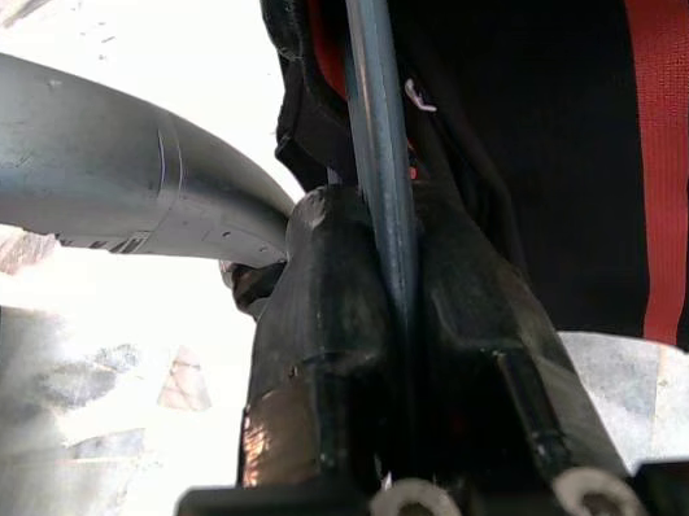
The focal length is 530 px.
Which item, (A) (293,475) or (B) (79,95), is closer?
(A) (293,475)

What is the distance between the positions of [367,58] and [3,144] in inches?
9.34

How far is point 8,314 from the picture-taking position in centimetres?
106.1

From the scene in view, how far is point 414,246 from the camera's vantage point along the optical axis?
2.67 inches

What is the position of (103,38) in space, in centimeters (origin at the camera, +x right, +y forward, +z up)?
(-54.3, 114.4, 49.7)

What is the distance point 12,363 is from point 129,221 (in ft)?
2.957

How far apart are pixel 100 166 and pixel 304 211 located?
22.2 centimetres

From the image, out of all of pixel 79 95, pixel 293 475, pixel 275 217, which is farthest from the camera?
pixel 275 217

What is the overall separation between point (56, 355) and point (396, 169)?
1080mm

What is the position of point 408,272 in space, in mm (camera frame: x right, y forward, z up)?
(8, 66, -2)

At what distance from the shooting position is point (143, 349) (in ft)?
3.044

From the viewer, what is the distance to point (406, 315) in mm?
64

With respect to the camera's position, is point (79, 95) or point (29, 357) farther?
point (29, 357)

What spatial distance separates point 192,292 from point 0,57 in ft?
2.339

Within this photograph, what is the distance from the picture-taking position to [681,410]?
675 mm

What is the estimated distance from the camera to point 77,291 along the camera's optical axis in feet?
3.382

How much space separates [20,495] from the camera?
0.892 meters

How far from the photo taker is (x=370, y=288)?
6.3cm

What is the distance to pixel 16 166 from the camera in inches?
9.63

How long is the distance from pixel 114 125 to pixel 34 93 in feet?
0.128

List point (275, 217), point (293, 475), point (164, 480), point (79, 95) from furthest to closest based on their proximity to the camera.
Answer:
point (164, 480)
point (275, 217)
point (79, 95)
point (293, 475)

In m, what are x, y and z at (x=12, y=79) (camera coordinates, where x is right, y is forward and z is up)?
(-0.163, 0.251, 0.088)
